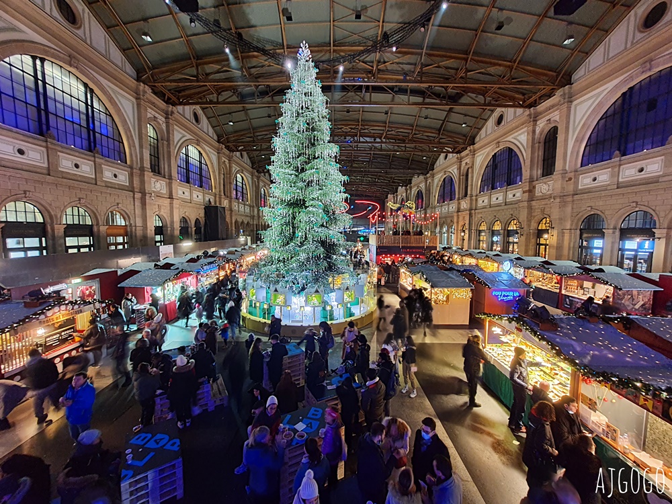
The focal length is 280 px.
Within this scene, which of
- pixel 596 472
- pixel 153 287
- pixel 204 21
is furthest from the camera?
pixel 204 21

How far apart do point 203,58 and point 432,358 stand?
2015 cm

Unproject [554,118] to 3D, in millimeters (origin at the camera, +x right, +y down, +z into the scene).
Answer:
(14229, -8704, 18078)

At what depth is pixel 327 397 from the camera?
4887mm

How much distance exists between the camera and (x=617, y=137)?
1457 centimetres

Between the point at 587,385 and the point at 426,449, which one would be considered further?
the point at 587,385

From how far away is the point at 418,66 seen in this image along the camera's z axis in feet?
53.9

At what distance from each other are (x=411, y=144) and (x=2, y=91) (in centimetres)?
2767

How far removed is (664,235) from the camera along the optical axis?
1236 cm

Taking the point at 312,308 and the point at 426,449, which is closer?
the point at 426,449

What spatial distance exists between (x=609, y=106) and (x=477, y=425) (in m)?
18.9

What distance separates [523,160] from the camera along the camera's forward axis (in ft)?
68.1

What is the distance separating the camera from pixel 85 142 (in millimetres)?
13508

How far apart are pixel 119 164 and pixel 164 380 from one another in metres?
15.1

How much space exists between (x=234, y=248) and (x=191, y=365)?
19642 mm

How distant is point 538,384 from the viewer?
4.49 meters

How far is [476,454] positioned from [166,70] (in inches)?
876

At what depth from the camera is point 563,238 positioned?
17.3m

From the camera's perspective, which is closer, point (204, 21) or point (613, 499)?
point (613, 499)

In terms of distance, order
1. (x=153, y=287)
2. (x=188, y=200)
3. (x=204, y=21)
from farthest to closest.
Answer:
(x=188, y=200) → (x=204, y=21) → (x=153, y=287)

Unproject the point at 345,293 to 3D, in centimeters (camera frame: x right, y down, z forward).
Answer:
(33, 151, 1013)

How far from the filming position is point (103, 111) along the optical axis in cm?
1449

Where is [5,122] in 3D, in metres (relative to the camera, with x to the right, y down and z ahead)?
(-11.95, -4.67, 10.00)
